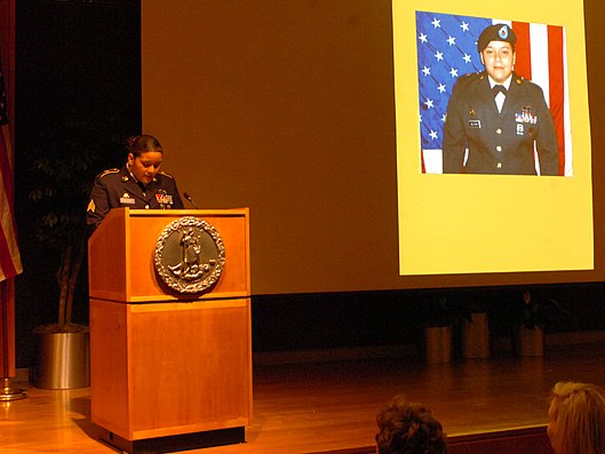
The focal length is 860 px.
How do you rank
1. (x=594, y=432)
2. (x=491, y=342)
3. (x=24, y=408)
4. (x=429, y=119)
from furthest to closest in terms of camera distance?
(x=491, y=342), (x=429, y=119), (x=24, y=408), (x=594, y=432)

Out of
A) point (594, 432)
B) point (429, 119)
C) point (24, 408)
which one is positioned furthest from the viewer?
point (429, 119)

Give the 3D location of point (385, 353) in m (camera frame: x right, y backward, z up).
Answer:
(0.64, -6.59, -0.97)

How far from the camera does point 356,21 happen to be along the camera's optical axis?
5552 millimetres

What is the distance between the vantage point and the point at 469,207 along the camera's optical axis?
5637mm

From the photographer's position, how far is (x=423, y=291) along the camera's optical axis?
6513mm

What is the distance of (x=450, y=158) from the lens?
5567mm

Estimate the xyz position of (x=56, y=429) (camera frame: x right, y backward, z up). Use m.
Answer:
(-1.15, -4.05, -0.95)

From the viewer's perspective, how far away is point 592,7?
20.1 ft

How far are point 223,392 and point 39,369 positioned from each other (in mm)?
2226

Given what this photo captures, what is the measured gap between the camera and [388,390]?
198 inches

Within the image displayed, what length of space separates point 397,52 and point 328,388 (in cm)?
219

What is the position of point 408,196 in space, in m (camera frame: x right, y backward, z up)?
(0.69, -5.58, 0.20)

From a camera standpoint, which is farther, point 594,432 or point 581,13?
point 581,13

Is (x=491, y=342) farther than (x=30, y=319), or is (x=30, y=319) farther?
(x=491, y=342)

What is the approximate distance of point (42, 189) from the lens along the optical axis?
17.2 feet

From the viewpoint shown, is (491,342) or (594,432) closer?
(594,432)

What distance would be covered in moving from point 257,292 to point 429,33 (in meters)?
1.99

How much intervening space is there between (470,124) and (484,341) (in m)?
1.85

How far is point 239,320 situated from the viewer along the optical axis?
3645mm

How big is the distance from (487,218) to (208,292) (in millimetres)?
2689

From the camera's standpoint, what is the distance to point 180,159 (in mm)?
5142

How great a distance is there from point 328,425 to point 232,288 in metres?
0.85
